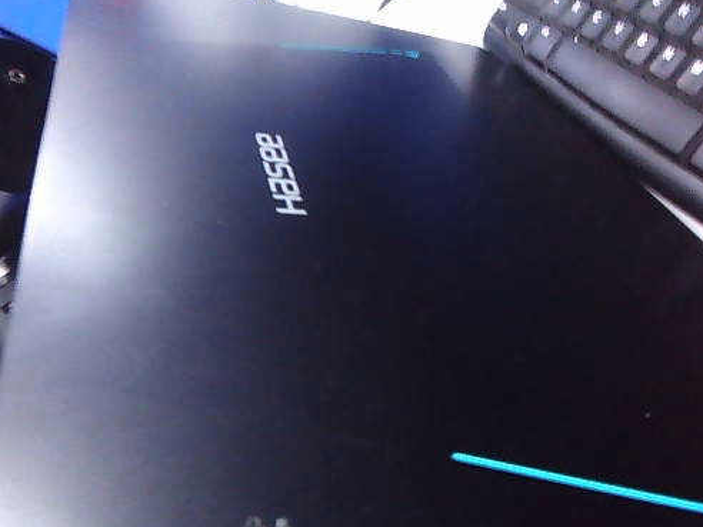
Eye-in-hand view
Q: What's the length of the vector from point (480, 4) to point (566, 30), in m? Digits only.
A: 0.124
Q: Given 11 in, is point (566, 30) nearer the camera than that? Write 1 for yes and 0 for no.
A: 0
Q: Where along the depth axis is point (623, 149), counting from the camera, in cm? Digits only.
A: 31.2
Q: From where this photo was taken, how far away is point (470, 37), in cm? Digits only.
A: 46.7
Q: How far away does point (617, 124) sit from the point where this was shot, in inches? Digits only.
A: 12.8
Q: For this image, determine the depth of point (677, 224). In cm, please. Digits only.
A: 26.6
